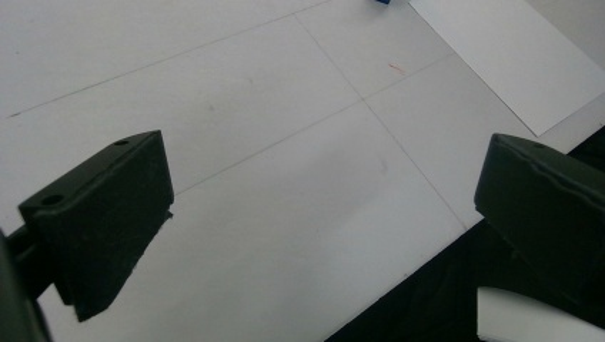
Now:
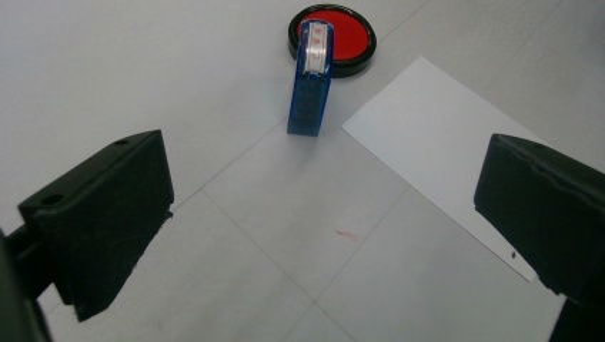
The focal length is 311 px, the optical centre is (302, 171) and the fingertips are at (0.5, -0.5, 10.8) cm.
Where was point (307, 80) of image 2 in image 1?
out of view
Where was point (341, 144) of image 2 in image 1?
[406, 13]
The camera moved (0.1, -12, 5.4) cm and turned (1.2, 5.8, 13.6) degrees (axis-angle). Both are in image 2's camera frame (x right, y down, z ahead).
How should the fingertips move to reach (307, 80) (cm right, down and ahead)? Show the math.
Match in image 1: out of view, so can't triangulate
Depth by eye ~ 16.6 cm
Right of the camera = (x - centre x) * depth / focal length = (307 - 302) * 16.6 / 311 = 0.3 cm
Down from the camera = (y - centre y) * depth / focal length = (80 - 171) * 16.6 / 311 = -4.9 cm
From the fingertips = (right, down, depth) - fingertips = (0.3, -4.9, 16.6) - (0.5, -0.5, 10.8) = (-0.2, -4.4, 5.8) cm
Between the fingers? no
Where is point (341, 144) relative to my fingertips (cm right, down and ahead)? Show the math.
Match in image 1: (406, 13)
Lens distortion: small
Corrected for the turn = (406, 13) rotated by (-1.2, -5.8, -13.6) degrees = (334, 9)
Disparity in y = 9 - 144 = -135 px
Pixels from centre = 9 - 171 = -162 px
Depth = (focal length * move down - pixels from centre * move ahead) / disparity = (311 * (-12) - (-162) * 5.4) / (-135) = (-3732 - (-874.8)) / (-135) = -2857.2 / (-135) = 21.2 cm
Right of the camera = (x - centre x) * depth / focal length = (341 - 302) * 21.2 / 311 = 2.7 cm
Down from the camera = (y - centre y) * depth / focal length = (144 - 171) * 21.2 / 311 = -1.8 cm
From the fingertips = (right, down, depth) - fingertips = (2.7, -1.8, 21.2) - (0.5, -0.5, 10.8) = (2.2, -1.3, 10.4) cm
Between the fingers? no
